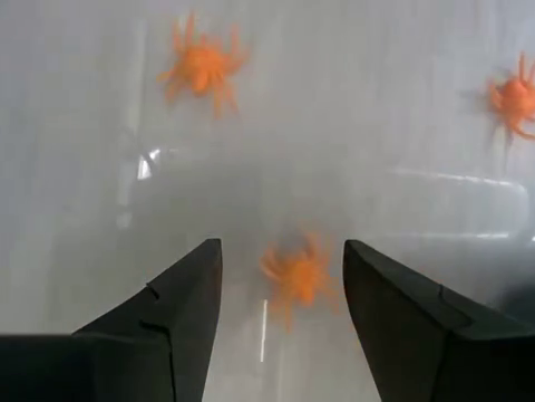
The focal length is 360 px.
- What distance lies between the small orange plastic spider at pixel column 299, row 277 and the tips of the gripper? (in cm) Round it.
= 2
